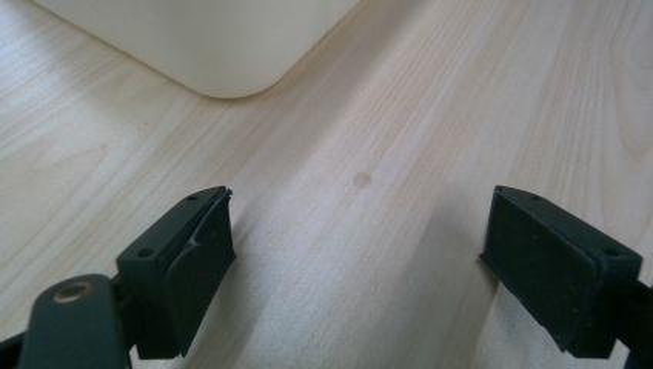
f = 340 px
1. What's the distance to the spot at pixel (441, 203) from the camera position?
11.2 cm
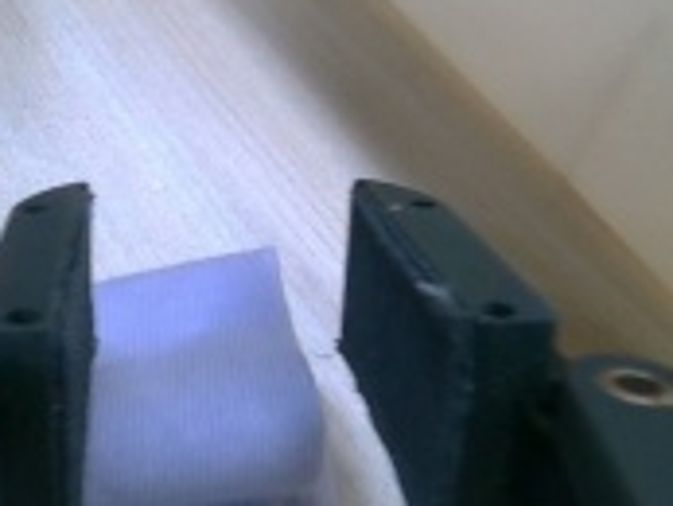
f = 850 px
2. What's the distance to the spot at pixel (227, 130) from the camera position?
15.6 cm
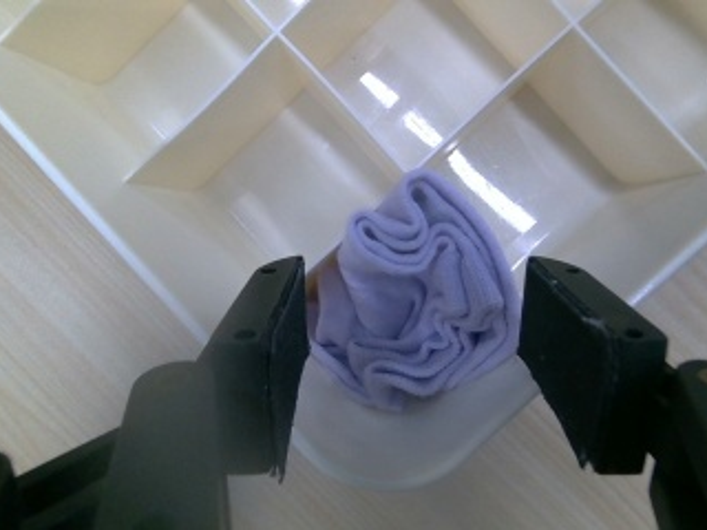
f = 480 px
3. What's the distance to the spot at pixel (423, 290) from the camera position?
15.3 cm
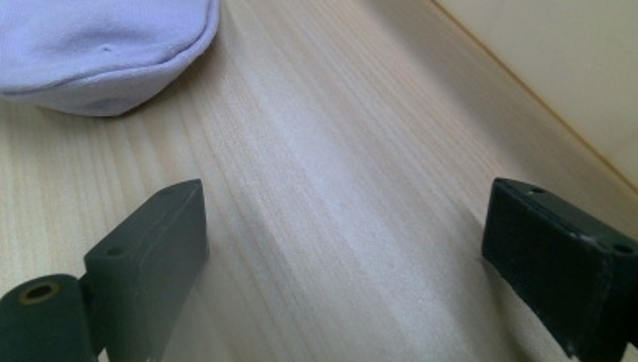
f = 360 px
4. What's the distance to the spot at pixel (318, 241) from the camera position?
10.3 cm
